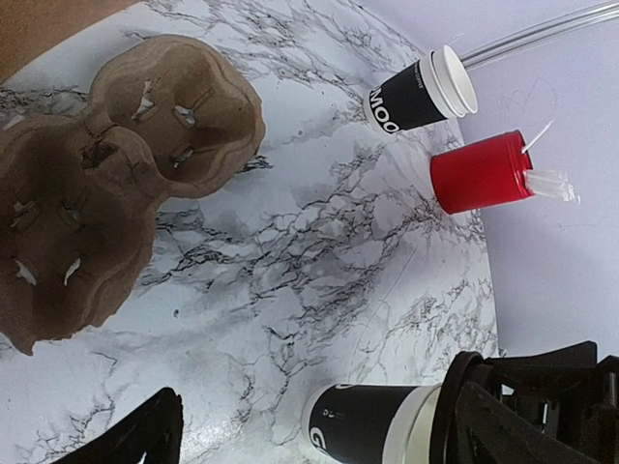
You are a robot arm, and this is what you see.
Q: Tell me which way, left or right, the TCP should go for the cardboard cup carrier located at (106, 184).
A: Left.
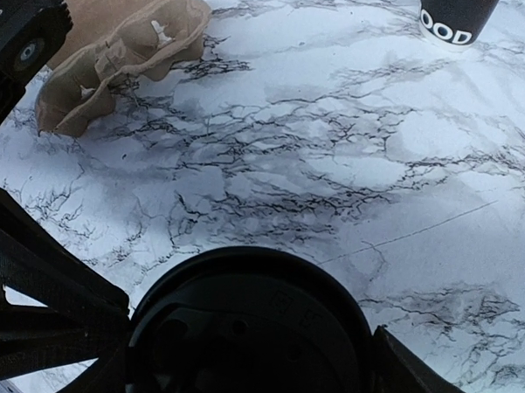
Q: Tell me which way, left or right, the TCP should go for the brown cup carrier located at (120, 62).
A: Left.
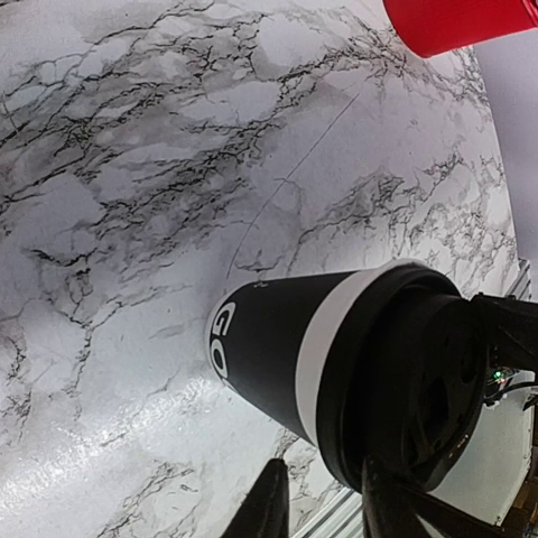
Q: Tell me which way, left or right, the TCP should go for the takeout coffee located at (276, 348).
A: Left.
